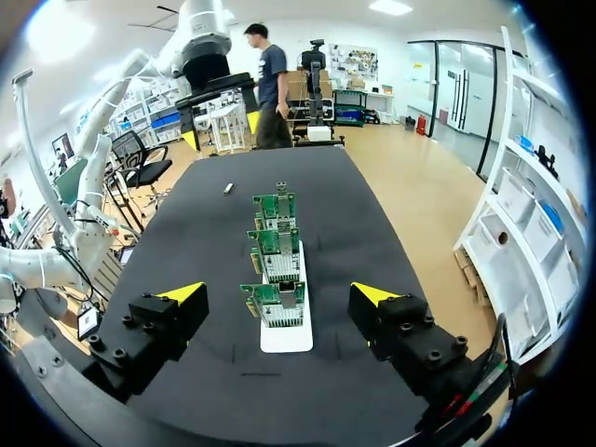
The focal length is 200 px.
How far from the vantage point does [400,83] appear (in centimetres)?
305.5

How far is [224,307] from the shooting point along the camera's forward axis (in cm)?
31.2

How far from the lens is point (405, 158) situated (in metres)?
2.266

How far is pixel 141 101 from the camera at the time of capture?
10.031 feet

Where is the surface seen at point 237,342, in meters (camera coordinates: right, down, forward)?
(-0.077, 0.199, 0.262)

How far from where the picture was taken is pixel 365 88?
3305 mm

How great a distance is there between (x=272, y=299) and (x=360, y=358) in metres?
0.178

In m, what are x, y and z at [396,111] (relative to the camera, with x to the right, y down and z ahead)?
(2.514, -2.435, 3.510)

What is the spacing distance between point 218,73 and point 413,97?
483.6 cm

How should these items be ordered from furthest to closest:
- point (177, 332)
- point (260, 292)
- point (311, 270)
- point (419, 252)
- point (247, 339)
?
point (419, 252) > point (311, 270) > point (247, 339) > point (260, 292) > point (177, 332)

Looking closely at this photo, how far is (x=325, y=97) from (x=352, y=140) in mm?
1057

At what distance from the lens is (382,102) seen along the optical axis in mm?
3438

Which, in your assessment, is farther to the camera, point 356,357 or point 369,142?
point 369,142

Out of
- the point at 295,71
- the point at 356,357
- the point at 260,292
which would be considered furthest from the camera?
the point at 295,71

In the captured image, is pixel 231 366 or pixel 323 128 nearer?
pixel 231 366

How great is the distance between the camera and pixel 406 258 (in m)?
0.347

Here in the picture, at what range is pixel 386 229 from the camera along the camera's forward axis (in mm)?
415

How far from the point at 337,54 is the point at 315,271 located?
4345 mm

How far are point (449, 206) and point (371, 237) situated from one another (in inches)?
72.18

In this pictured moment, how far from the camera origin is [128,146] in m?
3.662

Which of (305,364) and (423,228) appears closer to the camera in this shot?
(305,364)

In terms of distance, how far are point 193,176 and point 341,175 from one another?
560 mm

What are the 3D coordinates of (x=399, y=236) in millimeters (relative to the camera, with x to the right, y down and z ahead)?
(856, 140, 1320)
